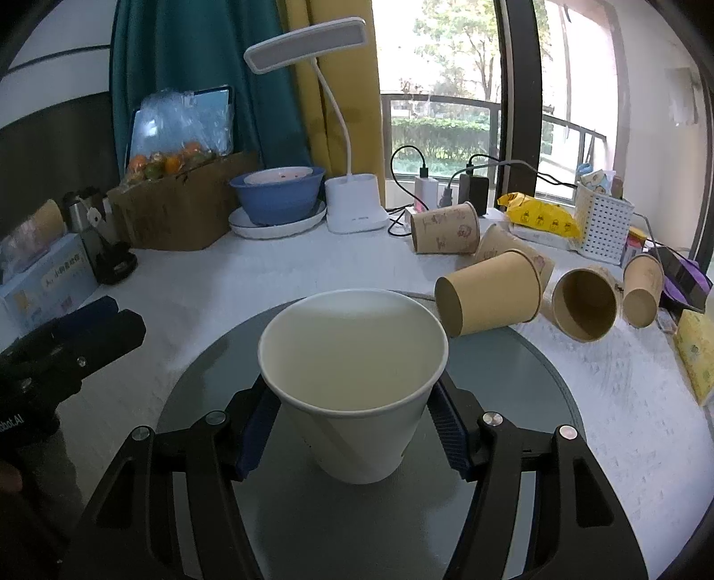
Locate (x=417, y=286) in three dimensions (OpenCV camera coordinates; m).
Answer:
(0.070, -0.007, 0.300)

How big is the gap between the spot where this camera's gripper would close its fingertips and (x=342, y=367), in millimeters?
8

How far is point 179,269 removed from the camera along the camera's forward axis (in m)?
0.347

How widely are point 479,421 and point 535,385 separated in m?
0.144

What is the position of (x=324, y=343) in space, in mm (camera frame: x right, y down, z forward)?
(-14, 24, 128)

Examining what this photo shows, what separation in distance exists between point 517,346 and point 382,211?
0.330 metres

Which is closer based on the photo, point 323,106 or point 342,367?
point 342,367

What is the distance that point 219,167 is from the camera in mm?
395

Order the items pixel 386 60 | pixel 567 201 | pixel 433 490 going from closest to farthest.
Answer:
pixel 433 490, pixel 386 60, pixel 567 201

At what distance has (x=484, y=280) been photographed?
198 mm

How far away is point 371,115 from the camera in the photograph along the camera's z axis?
1.278 feet

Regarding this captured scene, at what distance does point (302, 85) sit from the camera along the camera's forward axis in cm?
36.2

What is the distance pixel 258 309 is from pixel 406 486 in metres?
0.214

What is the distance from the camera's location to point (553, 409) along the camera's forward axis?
0.490 feet

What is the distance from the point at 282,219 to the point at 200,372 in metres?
0.288

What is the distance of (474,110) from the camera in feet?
4.732

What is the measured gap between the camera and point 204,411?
16.6 cm

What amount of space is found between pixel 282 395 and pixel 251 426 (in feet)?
0.049

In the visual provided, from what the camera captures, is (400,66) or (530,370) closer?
(530,370)

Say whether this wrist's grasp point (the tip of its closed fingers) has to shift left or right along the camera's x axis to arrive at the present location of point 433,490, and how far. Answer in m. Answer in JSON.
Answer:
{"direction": "right", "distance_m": 0.044}

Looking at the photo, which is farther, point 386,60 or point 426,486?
point 386,60

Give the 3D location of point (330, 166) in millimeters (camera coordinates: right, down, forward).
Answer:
(-42, -226, 459)

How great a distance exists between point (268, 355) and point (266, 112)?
1.628ft

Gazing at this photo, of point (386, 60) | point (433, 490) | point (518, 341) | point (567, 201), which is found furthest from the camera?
point (567, 201)

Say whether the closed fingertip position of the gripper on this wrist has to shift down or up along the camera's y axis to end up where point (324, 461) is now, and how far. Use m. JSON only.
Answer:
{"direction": "down", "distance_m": 0.042}

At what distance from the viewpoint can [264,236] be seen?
1.340 feet

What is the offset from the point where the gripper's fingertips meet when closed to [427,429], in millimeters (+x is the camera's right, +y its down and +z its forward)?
(46, 51, 26)
